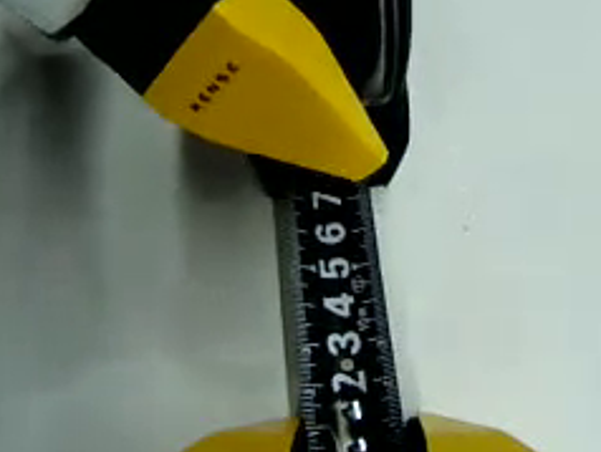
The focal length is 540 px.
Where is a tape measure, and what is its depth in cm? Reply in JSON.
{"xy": [339, 349], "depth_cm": 12.1}
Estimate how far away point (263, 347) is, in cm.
13.4
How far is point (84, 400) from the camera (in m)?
0.12
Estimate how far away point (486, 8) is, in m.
0.19
